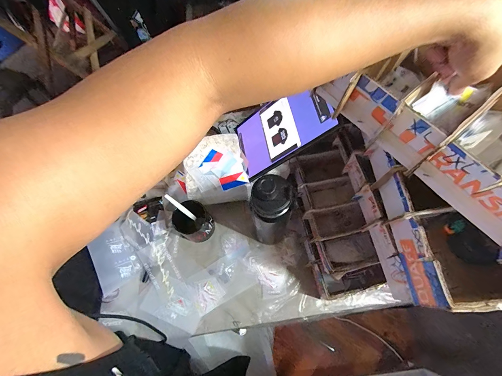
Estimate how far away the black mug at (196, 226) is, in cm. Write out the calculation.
Endpoints: (171, 221), (214, 221)
True span ~ 10.8 cm
Span in the image = 214 - 171 = 43 px
Focal length ~ 250 px
Depth = focal length * true span / span in the image = 250 * 10.8 / 43 = 62.8 cm
